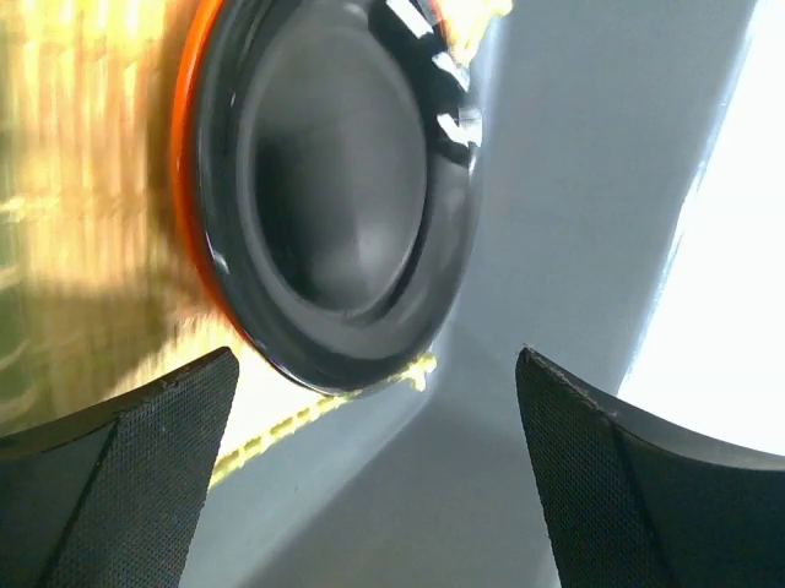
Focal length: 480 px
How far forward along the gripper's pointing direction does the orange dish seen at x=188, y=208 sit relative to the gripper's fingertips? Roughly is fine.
11 mm.
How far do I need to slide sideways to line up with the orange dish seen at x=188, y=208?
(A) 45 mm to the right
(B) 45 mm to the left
B
